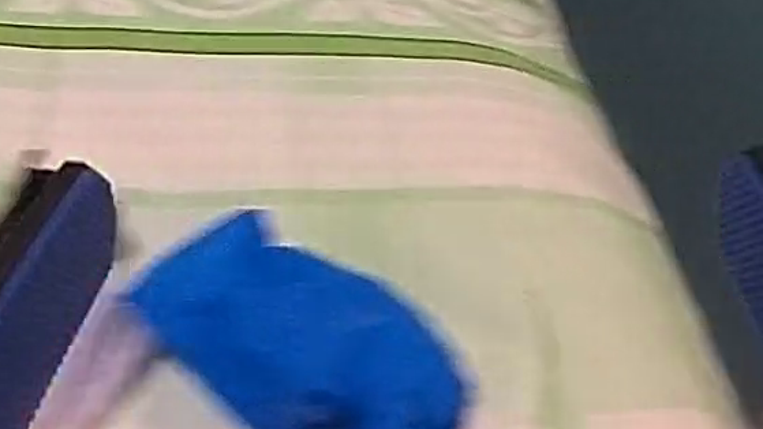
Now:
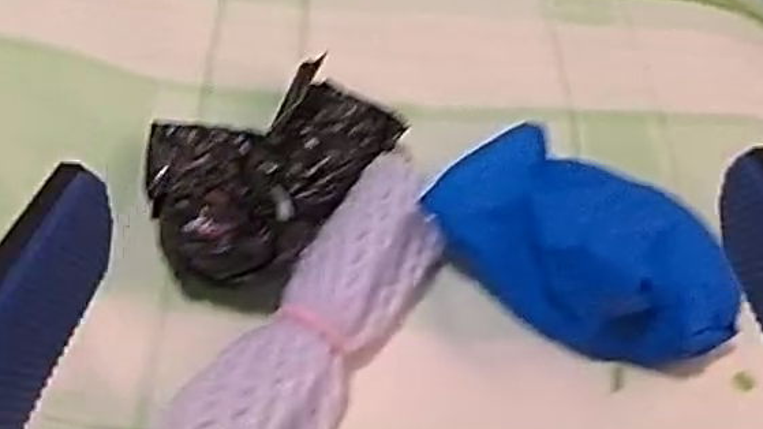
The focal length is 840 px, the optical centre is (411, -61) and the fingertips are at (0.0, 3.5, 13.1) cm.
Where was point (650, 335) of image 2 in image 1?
out of view
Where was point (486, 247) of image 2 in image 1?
[196, 343]
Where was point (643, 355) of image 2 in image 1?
out of view
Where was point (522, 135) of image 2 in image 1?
[238, 223]
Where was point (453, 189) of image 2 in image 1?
[166, 281]
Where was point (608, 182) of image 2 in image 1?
[322, 273]
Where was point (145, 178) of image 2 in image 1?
out of view
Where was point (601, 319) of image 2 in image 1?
[293, 425]
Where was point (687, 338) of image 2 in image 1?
out of view
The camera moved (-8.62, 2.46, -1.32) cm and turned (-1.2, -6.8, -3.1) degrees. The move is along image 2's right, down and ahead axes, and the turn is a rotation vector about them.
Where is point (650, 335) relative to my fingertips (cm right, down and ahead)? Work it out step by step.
In image 1: out of view, so can't triangulate
Estimated depth ≈ 27.3 cm
Right of the camera ≈ 8.7 cm
Down from the camera ≈ 14.4 cm
From the fingertips = (right, down, depth) - fingertips = (8.7, 14.4, 27.3) - (0.0, 3.5, 13.1) = (8.7, 10.9, 14.2) cm
Would closing now pinch that exact spot? no
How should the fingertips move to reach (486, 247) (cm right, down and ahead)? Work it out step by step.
In image 1: (196, 343)
Lens distortion: too large to triangulate
Estimated depth ≈ 30.7 cm
Right of the camera ≈ 2.9 cm
Down from the camera ≈ 11.9 cm
From the fingertips = (right, down, depth) - fingertips = (2.9, 11.9, 30.7) - (0.0, 3.5, 13.1) = (2.9, 8.4, 17.6) cm
Would closing now pinch that exact spot? no
